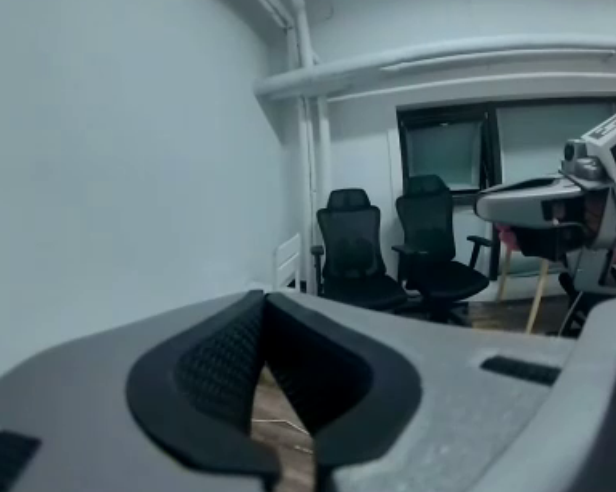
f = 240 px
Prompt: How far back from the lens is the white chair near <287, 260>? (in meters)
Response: 1.503

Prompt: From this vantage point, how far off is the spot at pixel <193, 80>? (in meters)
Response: 1.108

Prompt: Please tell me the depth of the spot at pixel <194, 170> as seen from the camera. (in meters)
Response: 1.246

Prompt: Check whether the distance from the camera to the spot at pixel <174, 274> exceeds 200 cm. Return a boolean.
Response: false

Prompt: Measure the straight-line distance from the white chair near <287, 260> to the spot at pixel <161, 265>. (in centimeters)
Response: 72.9

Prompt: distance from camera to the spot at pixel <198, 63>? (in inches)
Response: 43.8

